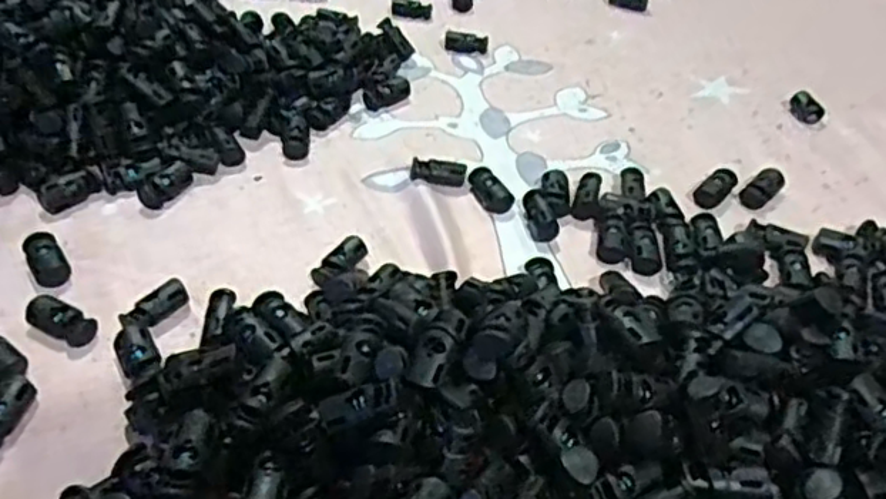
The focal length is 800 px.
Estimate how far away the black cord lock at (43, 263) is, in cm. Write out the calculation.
Opposite edges: (32, 233), (59, 287)
True span ≈ 2.5 cm
Span in pixels = √((59 - 32)² + (287 - 233)²) = 60 px
Depth = focal length × true span / span in pixels = 800 × 2.5 / 60 = 33.3 cm
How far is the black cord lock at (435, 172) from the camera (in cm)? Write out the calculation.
Opposite edges: (410, 168), (466, 176)
True span ≈ 2.8 cm
Span in pixels = √((466 - 410)² + (176 - 168)²) = 57 px
Depth = focal length × true span / span in pixels = 800 × 2.8 / 57 = 39.3 cm
